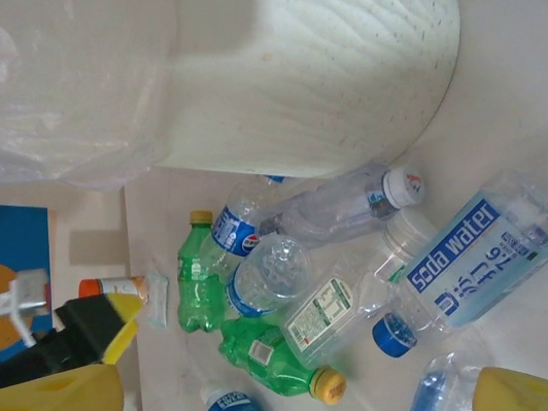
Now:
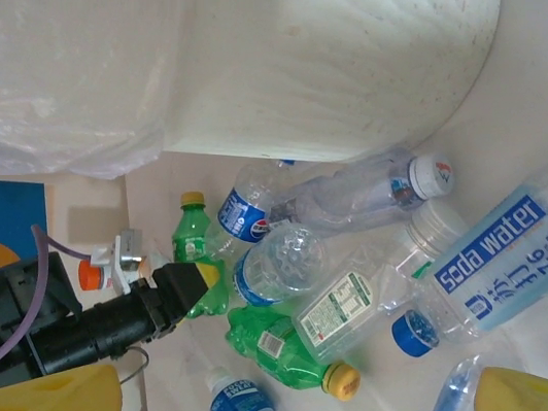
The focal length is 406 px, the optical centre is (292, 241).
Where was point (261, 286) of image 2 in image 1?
[250, 295]
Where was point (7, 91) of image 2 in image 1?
[21, 107]
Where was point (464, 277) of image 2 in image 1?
[432, 277]
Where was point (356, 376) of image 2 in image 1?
[342, 380]
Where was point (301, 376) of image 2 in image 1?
[290, 383]
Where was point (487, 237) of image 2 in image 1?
[451, 239]
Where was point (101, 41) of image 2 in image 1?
[100, 66]
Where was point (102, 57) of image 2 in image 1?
[100, 78]
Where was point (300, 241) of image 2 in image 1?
[286, 252]
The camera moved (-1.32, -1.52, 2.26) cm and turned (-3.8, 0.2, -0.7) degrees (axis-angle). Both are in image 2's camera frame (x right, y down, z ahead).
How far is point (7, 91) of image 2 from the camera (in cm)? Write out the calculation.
Same point in image 1: (21, 107)
Lens distortion: small
With the camera's turn undone = (21, 107) rotated by (3.8, -0.2, 0.7) degrees = (14, 73)
Parallax in y = 73 - 91 = -18 px
Pixels from centre = 73 - 241 = -168 px
Depth = (focal length * move down - pixels from centre * move ahead) / parallax = (406 * (-1.52) - (-168) * 2.26) / (-18) = (-617.12 - (-379.68)) / (-18) = -237.44 / (-18) = 13.2 cm
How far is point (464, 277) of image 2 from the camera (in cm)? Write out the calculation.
Same point in image 1: (432, 277)
Lens distortion: small
With the camera's turn undone = (432, 277) rotated by (3.8, -0.2, 0.7) degrees = (430, 252)
Parallax in x = 430 - 464 = -34 px
Pixels from centre = 430 - 292 = 138 px
Depth = (focal length * move right - pixels from centre * move ahead) / parallax = (406 * (-1.32) - 138 * 2.26) / (-34) = (-535.92 - 311.88) / (-34) = -847.8 / (-34) = 24.9 cm
